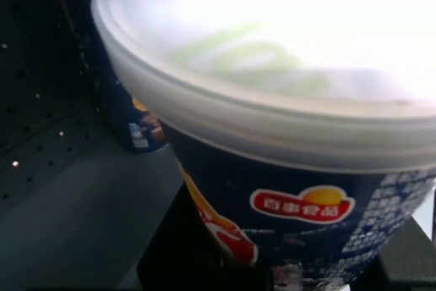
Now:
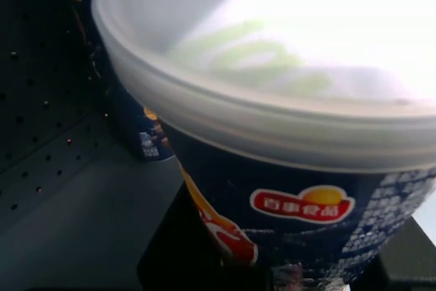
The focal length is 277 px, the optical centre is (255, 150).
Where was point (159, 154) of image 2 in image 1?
[149, 145]
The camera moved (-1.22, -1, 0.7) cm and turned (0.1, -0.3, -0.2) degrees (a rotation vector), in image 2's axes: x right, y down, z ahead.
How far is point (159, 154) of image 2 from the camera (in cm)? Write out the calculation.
Same point in image 1: (149, 145)
Lens distortion: small
With the camera's turn undone = (149, 145) rotated by (-0.1, 0.3, 0.2) degrees = (151, 145)
Shift in y = 145 - 154 = -9 px, too small to triangulate
Estimated depth ≈ 32.8 cm
